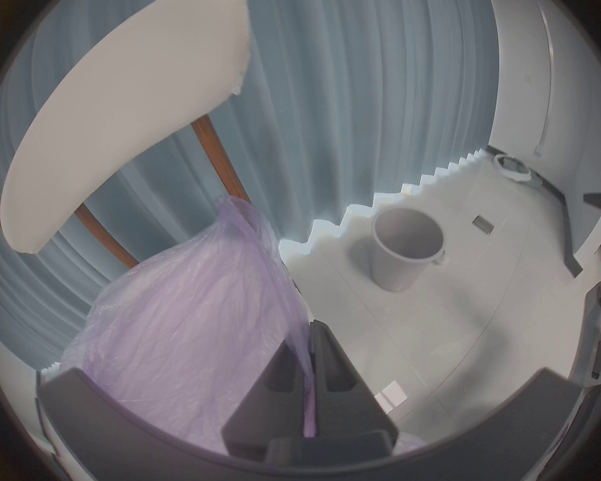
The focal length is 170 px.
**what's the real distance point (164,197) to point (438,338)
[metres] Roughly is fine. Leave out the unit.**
0.88

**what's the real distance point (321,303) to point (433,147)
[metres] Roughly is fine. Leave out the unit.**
1.05

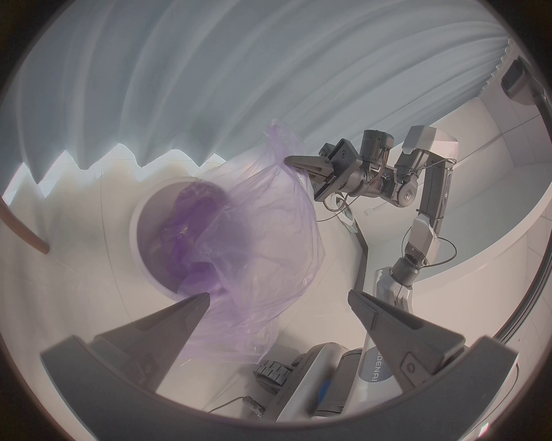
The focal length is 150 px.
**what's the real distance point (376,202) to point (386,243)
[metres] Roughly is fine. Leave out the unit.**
0.52

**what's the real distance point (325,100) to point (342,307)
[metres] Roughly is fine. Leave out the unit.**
1.15

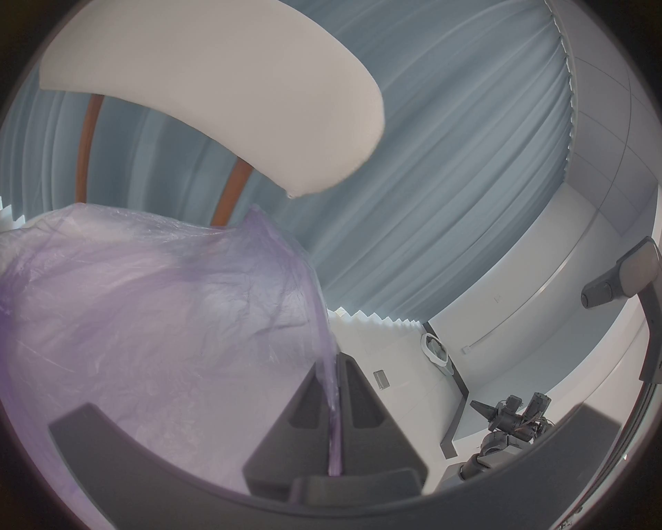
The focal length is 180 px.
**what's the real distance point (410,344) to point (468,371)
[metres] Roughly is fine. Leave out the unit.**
0.87

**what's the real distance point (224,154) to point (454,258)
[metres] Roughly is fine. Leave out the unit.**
1.34

